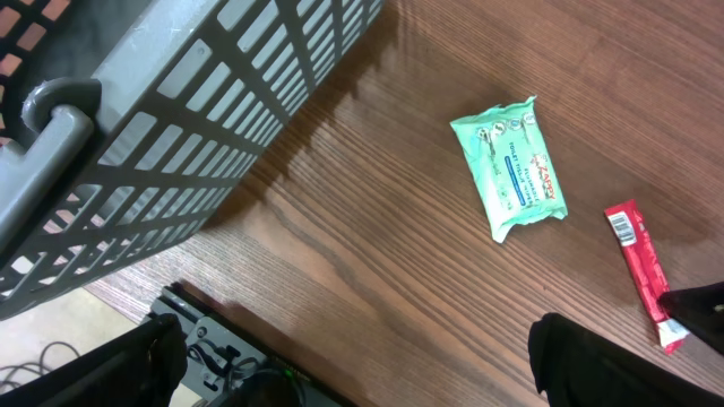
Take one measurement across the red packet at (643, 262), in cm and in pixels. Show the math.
True size: about 15.2 cm
Opposite edges: (619, 205), (678, 346)
Size in pixels = sqrt((678 - 619)^2 + (346 - 205)^2) = 153 px
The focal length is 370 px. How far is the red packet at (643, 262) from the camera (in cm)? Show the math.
Distance from the camera = focal length * true size / size in pixels = 370 * 15.2 / 153 = 36.8 cm
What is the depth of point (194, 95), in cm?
16.1
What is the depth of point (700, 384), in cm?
36.4
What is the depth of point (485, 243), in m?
0.372
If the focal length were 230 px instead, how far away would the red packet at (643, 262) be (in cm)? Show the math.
Distance from the camera = focal length * true size / size in pixels = 230 * 15.2 / 153 = 22.8 cm
